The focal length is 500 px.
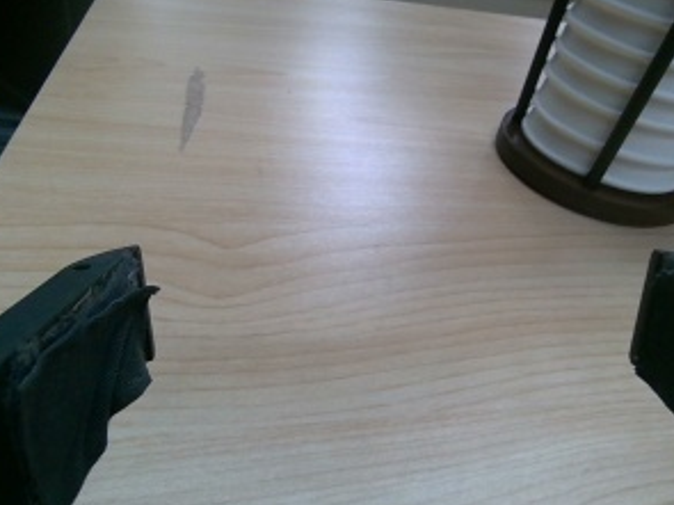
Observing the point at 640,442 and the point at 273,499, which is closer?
the point at 273,499

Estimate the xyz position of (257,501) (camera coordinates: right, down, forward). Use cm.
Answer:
(-1.9, 6.0, 11.9)

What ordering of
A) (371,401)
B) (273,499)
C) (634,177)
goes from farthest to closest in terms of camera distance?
(634,177) → (371,401) → (273,499)

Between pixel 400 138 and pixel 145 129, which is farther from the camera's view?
pixel 400 138

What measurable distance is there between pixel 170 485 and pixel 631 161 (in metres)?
0.23

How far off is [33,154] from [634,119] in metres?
0.25

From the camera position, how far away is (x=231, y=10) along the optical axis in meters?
0.38

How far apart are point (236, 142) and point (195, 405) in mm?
140

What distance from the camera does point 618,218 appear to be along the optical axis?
0.764 feet

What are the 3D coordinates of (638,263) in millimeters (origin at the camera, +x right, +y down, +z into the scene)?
(132, 5, 215)

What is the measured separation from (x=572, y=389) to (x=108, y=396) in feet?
0.46

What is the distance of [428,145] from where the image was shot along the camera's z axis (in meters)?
0.27

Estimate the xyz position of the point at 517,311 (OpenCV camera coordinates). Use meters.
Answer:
(0.066, 0.022, 0.181)

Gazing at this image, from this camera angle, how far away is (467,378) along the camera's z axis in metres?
0.15

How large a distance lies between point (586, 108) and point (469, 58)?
18.0 cm

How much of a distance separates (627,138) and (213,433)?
0.683ft

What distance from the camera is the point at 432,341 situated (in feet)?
0.54

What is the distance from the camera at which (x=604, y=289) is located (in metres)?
0.20

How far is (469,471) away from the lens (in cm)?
13.3

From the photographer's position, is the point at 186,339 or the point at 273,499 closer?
the point at 273,499

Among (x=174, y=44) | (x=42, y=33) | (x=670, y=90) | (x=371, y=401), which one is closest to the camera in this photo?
(x=371, y=401)

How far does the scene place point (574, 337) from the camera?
17.6 cm

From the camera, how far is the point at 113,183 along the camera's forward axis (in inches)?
7.92
